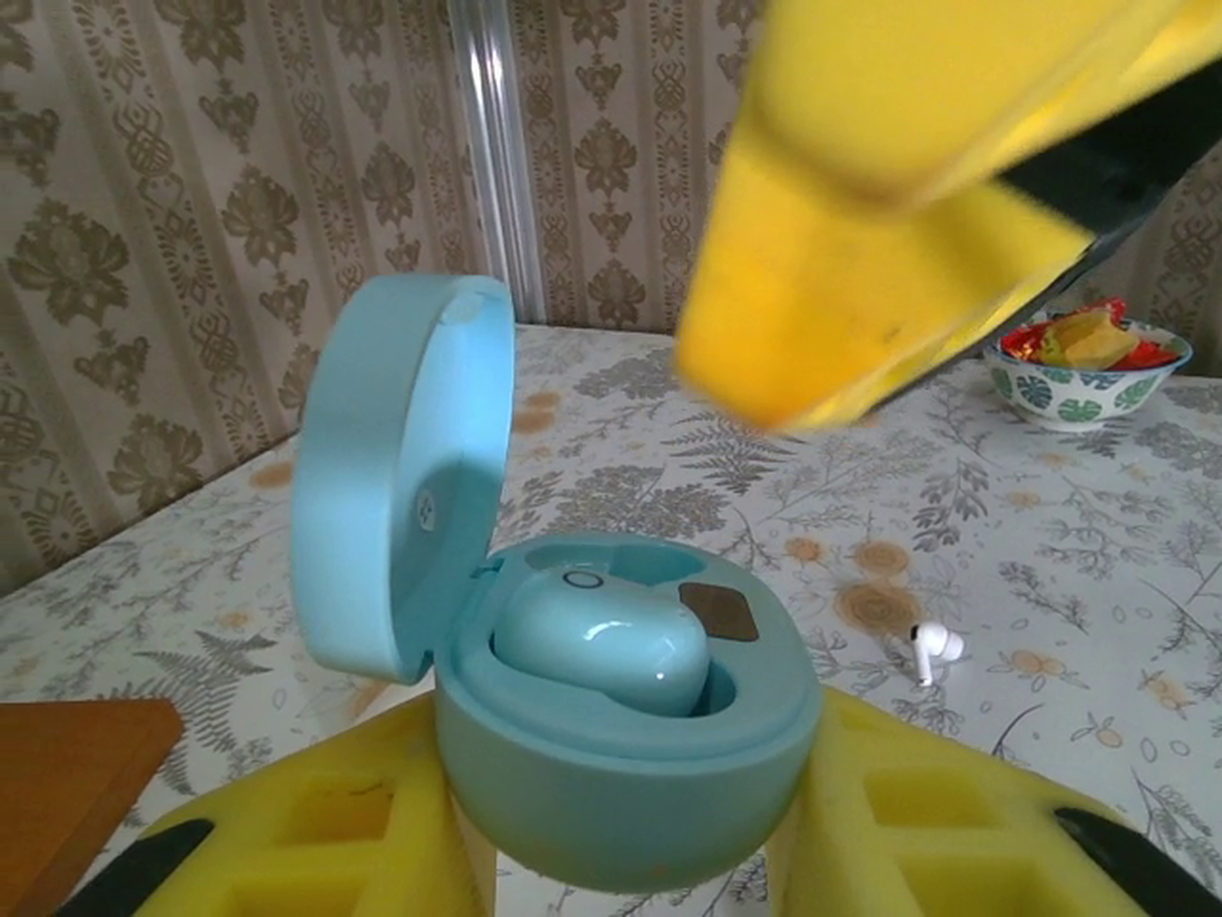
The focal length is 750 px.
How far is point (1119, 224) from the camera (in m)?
0.108
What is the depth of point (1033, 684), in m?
0.301
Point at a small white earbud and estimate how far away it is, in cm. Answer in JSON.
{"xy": [936, 640], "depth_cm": 31.1}
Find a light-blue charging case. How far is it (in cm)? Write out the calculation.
Position in the image: (613, 797)
Edge pixels: (318, 367), (745, 856)
Apparent size = √((745 - 318)² + (856 - 367)²) = 649 px
Real size ≈ 5.5 cm
Distance = focal length × real size / apparent size = 750 × 5.5 / 649 = 6.4 cm
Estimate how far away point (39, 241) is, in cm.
42.4
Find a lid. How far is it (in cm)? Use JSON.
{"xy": [409, 405], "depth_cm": 5.6}
